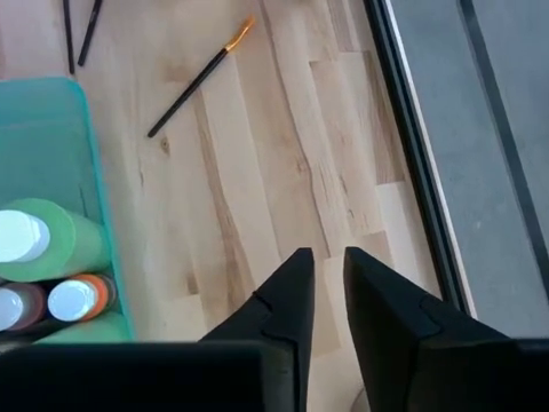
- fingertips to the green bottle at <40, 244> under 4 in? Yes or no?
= No
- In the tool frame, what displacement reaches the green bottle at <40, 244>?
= 6.0 in left, 1.4 in down, 3.4 in forward
